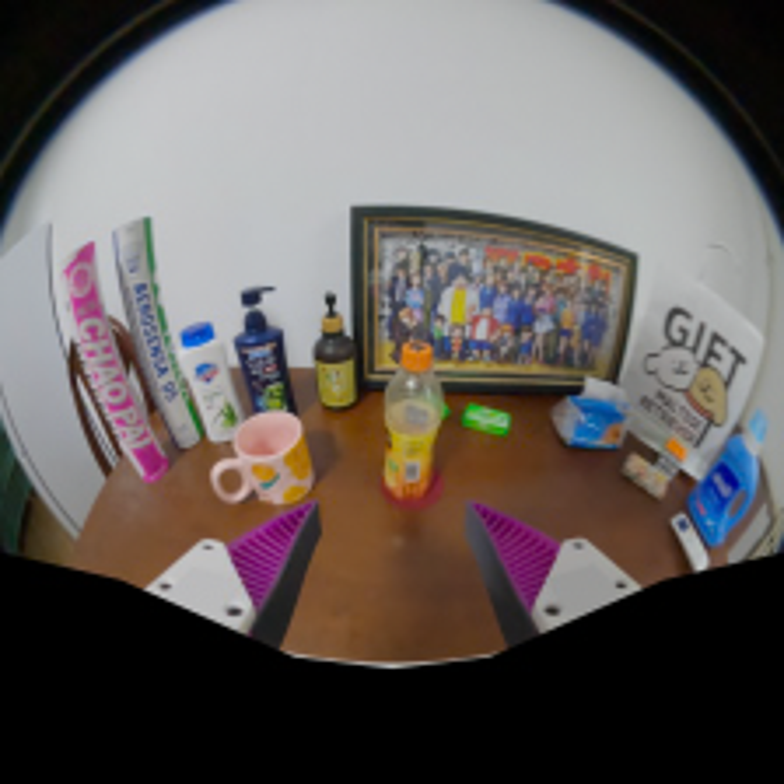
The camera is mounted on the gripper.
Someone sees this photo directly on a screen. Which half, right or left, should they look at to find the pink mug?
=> left
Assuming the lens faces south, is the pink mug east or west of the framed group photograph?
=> east
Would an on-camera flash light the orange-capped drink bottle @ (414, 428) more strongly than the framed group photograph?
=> yes
